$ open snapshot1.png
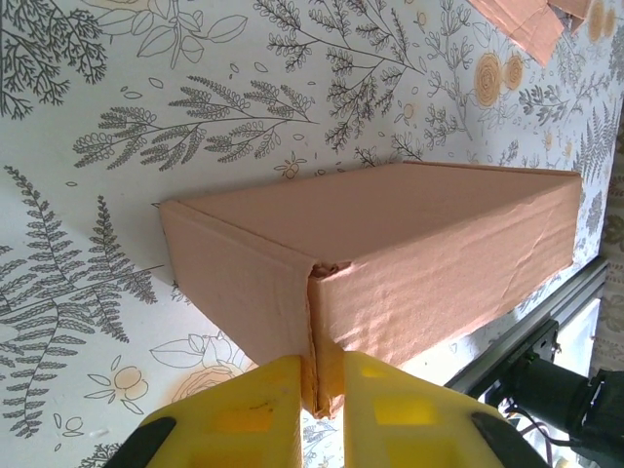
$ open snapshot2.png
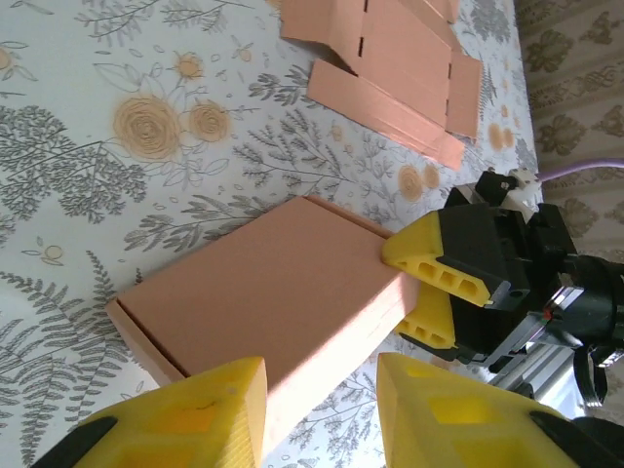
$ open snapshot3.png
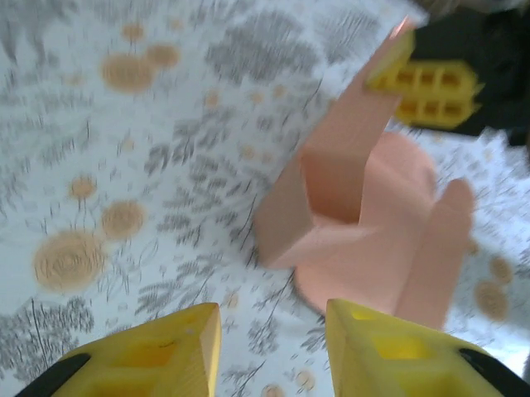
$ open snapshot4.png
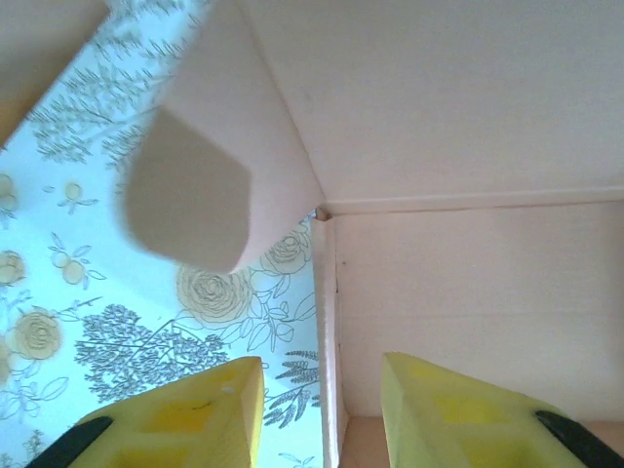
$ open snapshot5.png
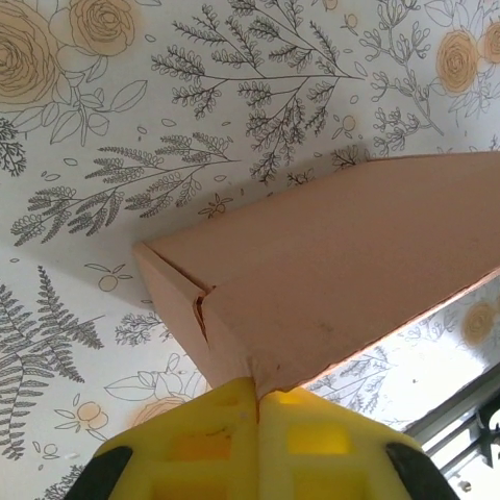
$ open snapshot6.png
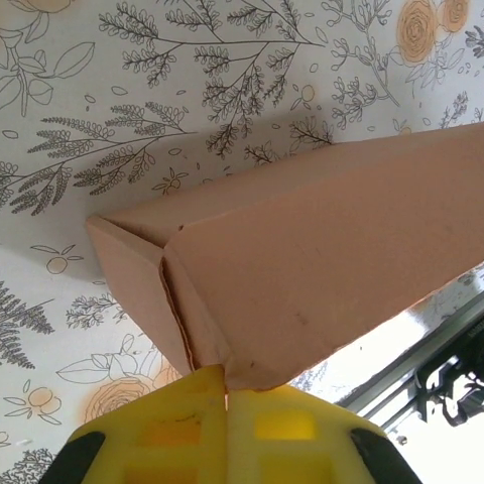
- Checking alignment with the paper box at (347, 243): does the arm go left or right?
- right
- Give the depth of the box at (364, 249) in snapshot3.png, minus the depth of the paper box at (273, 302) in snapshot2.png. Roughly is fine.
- 8 cm
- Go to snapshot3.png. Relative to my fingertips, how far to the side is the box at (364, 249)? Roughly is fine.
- right by 8 cm
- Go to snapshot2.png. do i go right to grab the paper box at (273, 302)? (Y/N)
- N
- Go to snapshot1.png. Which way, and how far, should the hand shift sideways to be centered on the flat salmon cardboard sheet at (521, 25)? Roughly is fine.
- right by 16 cm
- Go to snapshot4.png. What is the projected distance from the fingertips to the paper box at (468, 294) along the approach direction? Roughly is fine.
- 7 cm
